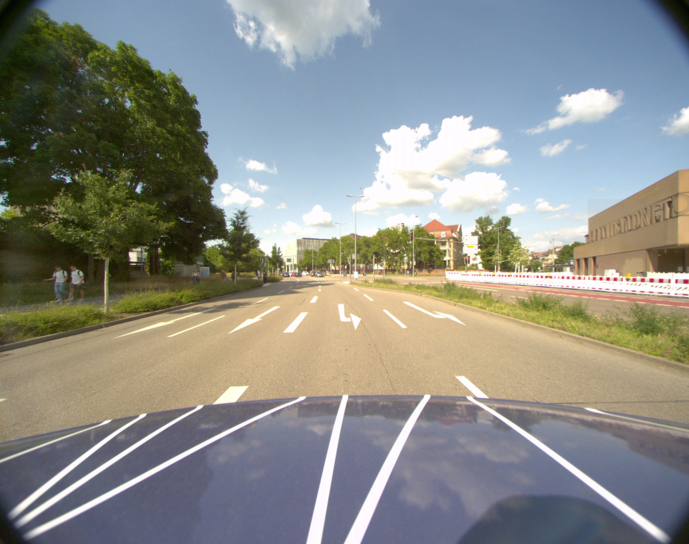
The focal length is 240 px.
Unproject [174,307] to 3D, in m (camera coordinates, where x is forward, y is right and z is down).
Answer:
(11.33, -8.01, 1.53)

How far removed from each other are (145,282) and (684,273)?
1746 inches

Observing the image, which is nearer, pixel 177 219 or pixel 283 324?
pixel 283 324

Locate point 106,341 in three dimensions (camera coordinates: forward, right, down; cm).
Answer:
(640, -633, 177)

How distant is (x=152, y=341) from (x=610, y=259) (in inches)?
1402

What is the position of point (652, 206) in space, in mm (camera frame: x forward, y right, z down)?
(17668, 22389, -4999)

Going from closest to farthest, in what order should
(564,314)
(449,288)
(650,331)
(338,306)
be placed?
(650,331)
(564,314)
(338,306)
(449,288)

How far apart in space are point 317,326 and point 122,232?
7.41 meters

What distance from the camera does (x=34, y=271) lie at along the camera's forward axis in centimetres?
2138

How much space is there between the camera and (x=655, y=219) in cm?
1841

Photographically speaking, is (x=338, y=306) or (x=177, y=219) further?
(x=177, y=219)

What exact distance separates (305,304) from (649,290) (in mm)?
22701

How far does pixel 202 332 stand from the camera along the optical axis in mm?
7192

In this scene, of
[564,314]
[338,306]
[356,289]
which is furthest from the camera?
[356,289]

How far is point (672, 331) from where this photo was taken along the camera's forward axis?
5000mm

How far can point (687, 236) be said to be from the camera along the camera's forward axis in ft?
49.4

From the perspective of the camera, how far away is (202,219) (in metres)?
21.6

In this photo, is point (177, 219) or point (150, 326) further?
point (177, 219)

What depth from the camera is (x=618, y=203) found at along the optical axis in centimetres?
2239

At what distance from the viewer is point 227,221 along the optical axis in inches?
767

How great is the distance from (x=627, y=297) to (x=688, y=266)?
923 centimetres

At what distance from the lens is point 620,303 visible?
11.4 metres

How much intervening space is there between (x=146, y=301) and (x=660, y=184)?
3173 centimetres
